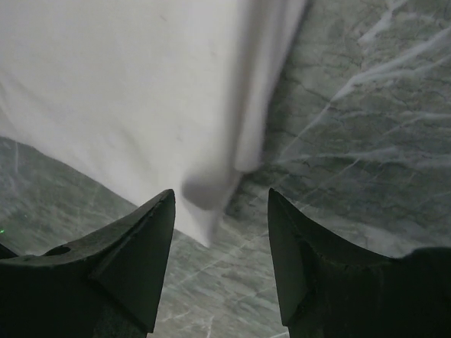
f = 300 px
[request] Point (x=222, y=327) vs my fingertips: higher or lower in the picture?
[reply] Lower.
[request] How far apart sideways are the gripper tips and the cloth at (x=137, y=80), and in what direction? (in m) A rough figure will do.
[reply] Left: 0.04 m.
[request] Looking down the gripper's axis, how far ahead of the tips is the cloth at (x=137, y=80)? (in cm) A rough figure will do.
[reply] Around 5 cm.
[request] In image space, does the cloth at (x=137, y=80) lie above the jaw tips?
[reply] Yes.
